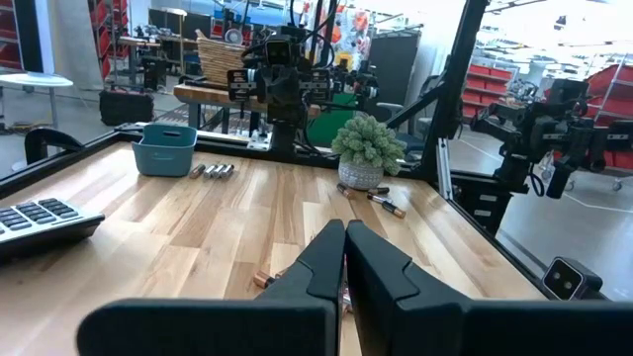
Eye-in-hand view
**What distance is the teal bowl located at (165, 153) from the camera at? (in m) Just the number.**
0.56

**What is the range offset of the spot at (25, 35) behind the spot at (344, 245)? (in m) Just the number.**
2.20

**Please tell me the depth of the spot at (77, 133) as seen from the camera. (in m) Just the number.**
3.29

**Give me the direct distance from the teal bowl located at (165, 153) to the spot at (16, 278). (in m) Just the number.**
0.29

**How far away does the spot at (73, 17) sit from the point where this was shot? (in m) Just the number.**
3.86

**Measure the spot at (25, 35) to the spot at (344, 245), straight line. (in m) Just the number.**
3.24

